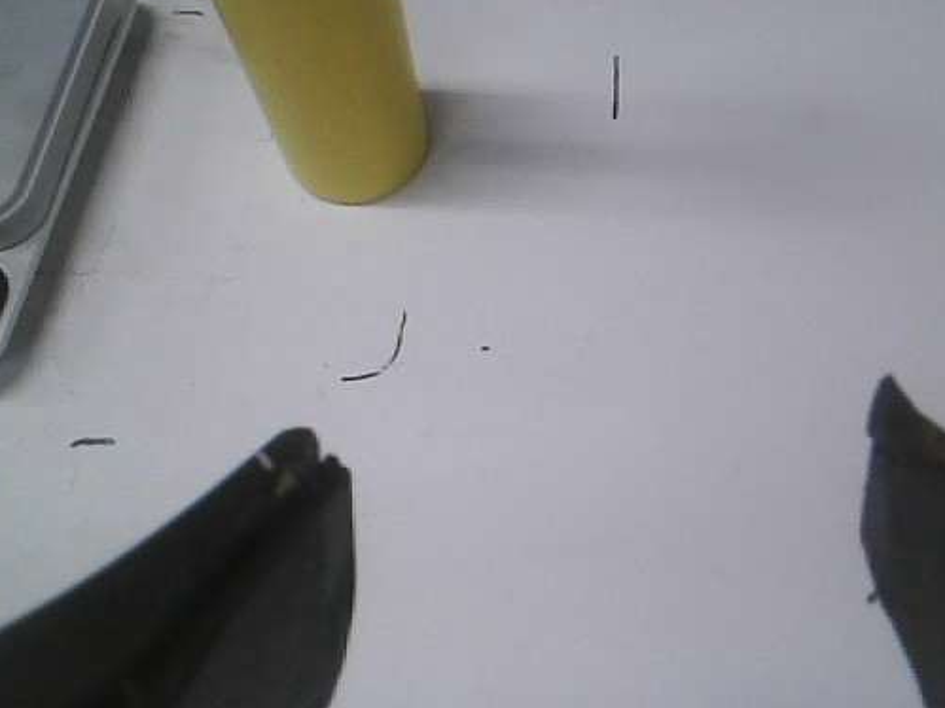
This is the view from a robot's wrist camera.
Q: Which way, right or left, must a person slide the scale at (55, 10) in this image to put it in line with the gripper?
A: Right
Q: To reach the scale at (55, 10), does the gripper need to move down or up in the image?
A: Up
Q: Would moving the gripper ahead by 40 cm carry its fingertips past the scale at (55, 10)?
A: Yes
